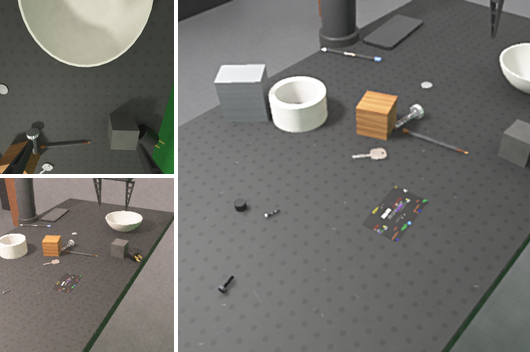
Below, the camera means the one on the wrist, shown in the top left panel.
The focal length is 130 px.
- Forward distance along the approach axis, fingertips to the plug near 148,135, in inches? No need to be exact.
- 3 in
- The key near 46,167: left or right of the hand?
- left
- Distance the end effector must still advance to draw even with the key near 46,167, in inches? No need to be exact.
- 4 in
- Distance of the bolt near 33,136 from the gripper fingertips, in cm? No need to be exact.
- 18 cm
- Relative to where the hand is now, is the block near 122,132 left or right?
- right
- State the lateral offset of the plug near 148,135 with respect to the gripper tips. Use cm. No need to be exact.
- right by 11 cm
